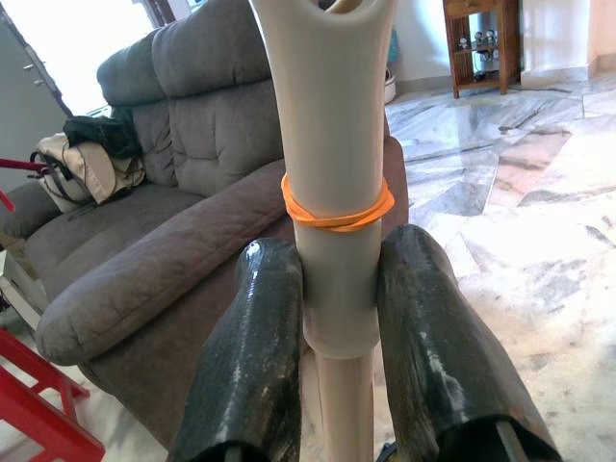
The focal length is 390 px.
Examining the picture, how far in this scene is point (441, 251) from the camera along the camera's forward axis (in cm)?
9.9

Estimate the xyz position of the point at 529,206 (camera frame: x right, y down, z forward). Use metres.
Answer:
(0.757, -0.078, 1.319)

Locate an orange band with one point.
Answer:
(337,221)

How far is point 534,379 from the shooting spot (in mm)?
835

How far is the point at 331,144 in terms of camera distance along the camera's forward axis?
0.072 m

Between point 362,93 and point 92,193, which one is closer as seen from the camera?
point 362,93

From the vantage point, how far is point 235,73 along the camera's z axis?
0.913 meters

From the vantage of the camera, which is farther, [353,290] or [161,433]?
[161,433]

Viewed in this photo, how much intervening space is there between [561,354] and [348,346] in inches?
38.12

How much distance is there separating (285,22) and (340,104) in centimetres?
1.6

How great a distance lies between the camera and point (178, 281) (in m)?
0.704

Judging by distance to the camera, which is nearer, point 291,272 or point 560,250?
point 291,272

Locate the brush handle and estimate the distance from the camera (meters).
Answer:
[332,193], 0.078 meters

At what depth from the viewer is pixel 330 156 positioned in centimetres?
7.4

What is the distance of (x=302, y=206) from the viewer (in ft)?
0.274

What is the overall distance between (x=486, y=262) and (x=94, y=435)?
125.5cm

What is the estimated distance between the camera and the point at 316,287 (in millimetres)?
93

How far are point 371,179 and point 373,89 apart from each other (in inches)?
0.68

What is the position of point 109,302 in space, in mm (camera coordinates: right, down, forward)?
(-333, 123, 649)
